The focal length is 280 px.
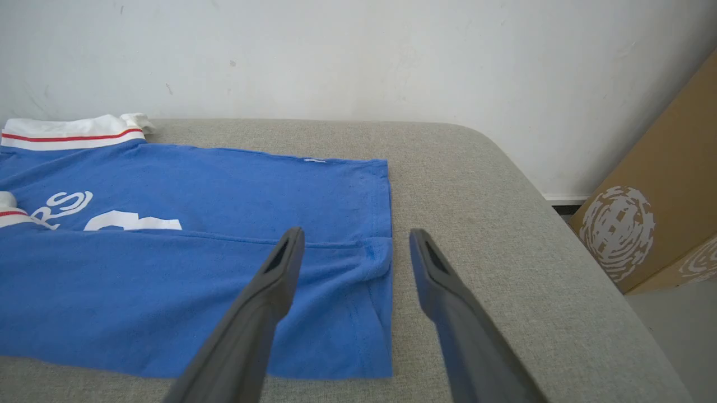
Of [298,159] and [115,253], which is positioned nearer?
[115,253]

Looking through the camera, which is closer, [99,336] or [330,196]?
[99,336]

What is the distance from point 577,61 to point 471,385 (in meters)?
0.69

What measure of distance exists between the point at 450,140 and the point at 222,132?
33.3 centimetres

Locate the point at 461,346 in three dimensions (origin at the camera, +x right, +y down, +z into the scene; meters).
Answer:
(0.025, 0.036, 0.066)

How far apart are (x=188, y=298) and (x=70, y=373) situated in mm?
81

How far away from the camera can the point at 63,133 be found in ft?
0.99

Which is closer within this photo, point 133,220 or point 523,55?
point 133,220

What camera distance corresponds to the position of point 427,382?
184mm

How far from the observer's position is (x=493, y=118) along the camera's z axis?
1.952ft

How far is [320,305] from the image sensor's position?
20.3 cm

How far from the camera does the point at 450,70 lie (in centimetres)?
51.9

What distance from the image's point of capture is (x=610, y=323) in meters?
0.23

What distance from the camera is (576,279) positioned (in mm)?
260

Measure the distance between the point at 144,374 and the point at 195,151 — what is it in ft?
0.79

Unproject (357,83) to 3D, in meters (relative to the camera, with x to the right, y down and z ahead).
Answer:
(0.000, -0.223, 0.524)

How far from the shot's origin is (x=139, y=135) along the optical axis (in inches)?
12.60

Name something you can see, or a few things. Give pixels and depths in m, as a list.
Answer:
- brown cardboard box (661, 213): 0.561 m
